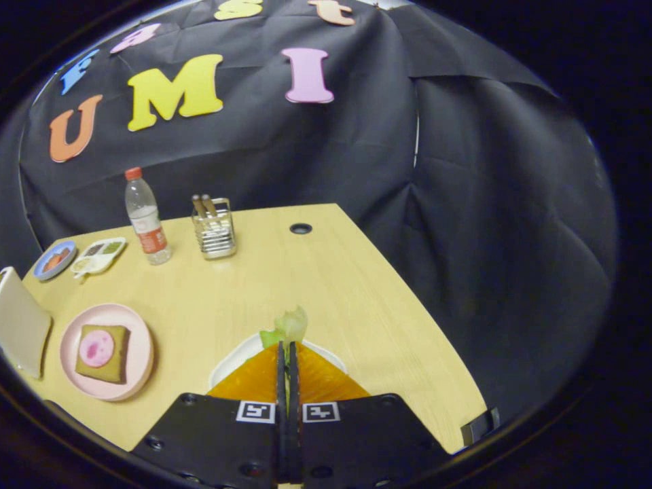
Depth reading at the spot at <447, 369> (centimetres)? No need to be exact. Digits only. Answer: 21
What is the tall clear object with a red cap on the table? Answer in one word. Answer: Bottle
how far is the white tray at <228, 361> from the pink plate at <135, 363> in real life
Use centimetres. No need to be exact. Digits only. Answer: 14
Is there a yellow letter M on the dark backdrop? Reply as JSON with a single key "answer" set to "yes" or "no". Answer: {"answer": "yes"}
Say the depth of the white tray at <228, 361>. Use centimetres. No need to be exact. Digits only. Answer: 21
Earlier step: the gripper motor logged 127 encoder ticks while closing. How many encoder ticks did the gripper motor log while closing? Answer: The gripper motor logged 127 encoder ticks while closing.
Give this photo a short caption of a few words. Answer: Gripper at work over a food-laden table
